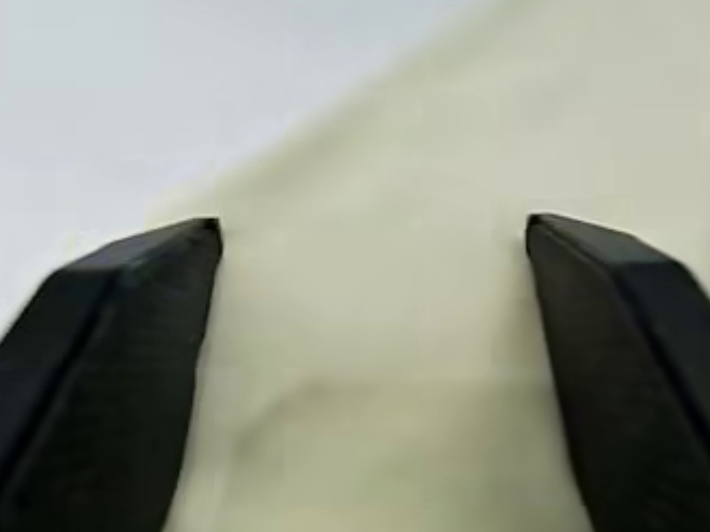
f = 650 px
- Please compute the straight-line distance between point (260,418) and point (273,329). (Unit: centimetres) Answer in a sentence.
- My estimate is 1.2 centimetres.
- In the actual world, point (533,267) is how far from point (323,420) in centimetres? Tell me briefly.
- Best guess: 3.6 centimetres.
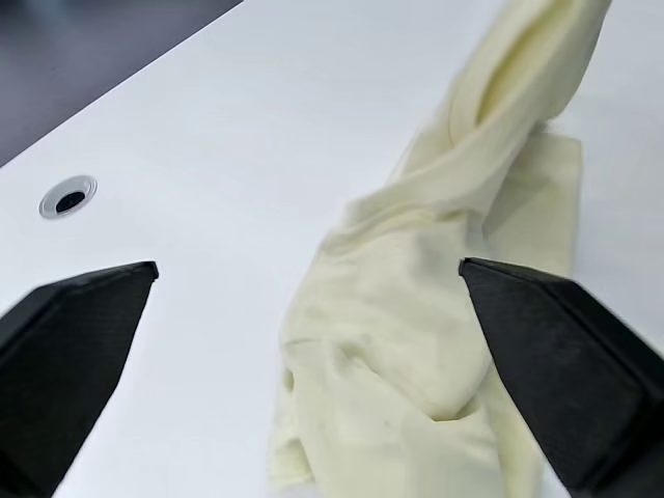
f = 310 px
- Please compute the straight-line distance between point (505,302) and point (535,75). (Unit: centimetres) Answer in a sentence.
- My estimate is 13.6 centimetres.
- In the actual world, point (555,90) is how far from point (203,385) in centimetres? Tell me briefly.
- Best guess: 28.1 centimetres.
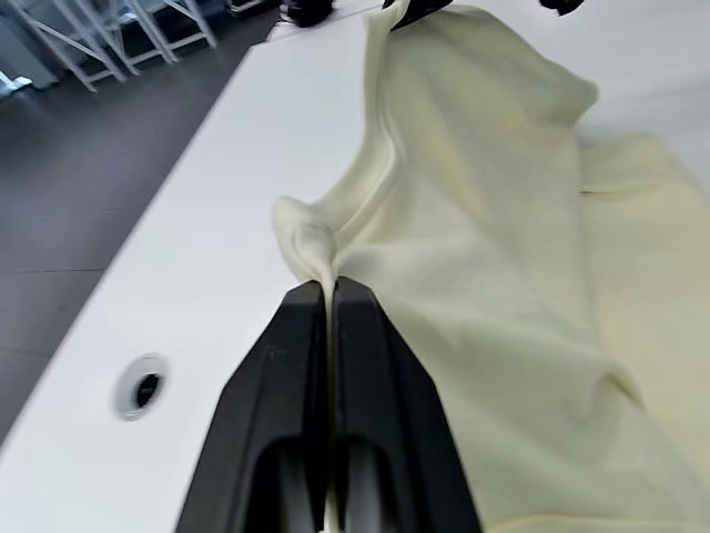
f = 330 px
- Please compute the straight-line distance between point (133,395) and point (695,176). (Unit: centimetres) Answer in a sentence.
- My estimate is 47.4 centimetres.
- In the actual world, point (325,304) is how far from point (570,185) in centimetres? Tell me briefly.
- Best guess: 23.7 centimetres.
